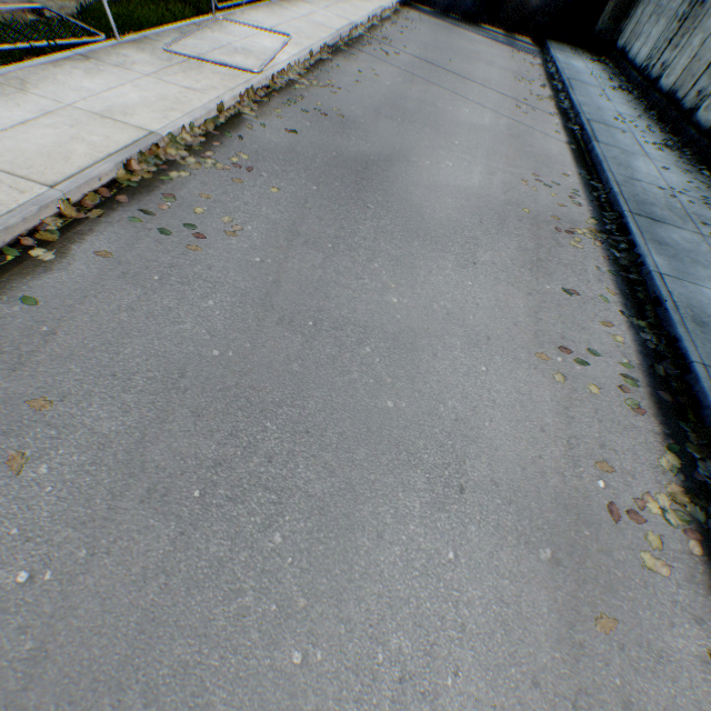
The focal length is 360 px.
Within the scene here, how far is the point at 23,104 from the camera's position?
5051 millimetres

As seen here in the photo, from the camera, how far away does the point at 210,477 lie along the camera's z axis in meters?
2.66

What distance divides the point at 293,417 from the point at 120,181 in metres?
4.10

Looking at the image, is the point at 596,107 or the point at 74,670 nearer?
the point at 74,670

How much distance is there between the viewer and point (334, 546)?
253 cm

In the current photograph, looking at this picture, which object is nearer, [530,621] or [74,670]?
[74,670]

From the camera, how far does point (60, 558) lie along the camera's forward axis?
7.27 feet

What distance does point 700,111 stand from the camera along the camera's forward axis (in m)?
9.87

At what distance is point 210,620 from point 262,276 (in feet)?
10.4

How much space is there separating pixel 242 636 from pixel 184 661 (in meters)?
0.32

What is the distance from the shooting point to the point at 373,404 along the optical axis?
330 centimetres

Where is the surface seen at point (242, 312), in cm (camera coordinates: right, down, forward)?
(-117, -45, 370)

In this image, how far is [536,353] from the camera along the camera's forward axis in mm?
4121

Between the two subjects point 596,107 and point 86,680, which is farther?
point 596,107

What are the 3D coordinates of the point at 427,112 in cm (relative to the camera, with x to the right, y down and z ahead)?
(173, -586, 859)

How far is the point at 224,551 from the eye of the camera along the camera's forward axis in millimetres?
2393

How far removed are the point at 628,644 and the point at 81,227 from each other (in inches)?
248

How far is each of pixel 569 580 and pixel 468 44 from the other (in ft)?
62.6

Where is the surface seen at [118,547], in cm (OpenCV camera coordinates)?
(-154, 124, 230)

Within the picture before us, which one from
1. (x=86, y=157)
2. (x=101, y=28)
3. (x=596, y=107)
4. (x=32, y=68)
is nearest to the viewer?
(x=86, y=157)

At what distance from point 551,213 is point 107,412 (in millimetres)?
7261

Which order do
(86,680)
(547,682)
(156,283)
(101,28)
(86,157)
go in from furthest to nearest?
(101,28) → (86,157) → (156,283) → (547,682) → (86,680)

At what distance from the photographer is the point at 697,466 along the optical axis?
3.55 metres
